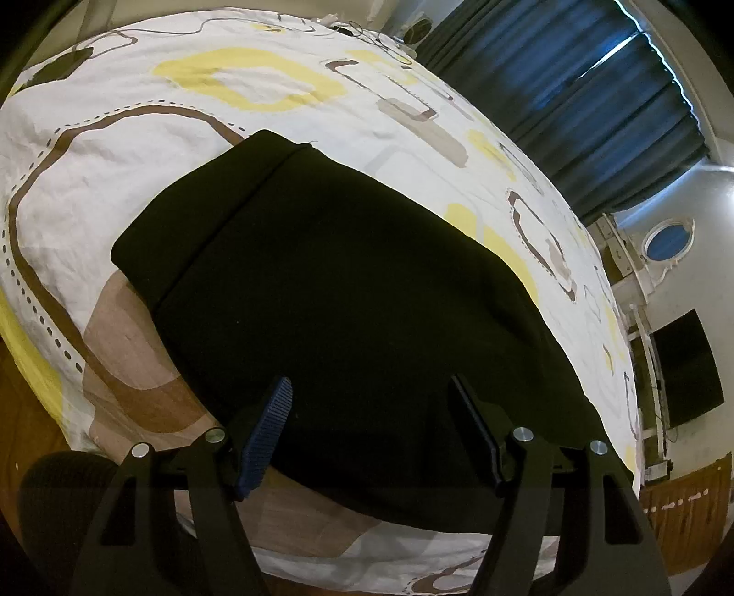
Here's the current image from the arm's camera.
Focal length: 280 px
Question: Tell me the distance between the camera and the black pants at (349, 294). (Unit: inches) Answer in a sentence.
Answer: The depth is 6.1 inches.

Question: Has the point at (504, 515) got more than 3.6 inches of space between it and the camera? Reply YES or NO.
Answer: NO

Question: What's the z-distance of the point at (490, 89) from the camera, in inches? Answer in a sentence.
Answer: I'd say 78.2 inches.

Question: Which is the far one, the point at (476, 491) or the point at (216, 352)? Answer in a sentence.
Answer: The point at (476, 491), it's more distant.

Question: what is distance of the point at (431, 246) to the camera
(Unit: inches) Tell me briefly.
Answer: Roughly 7.5 inches.

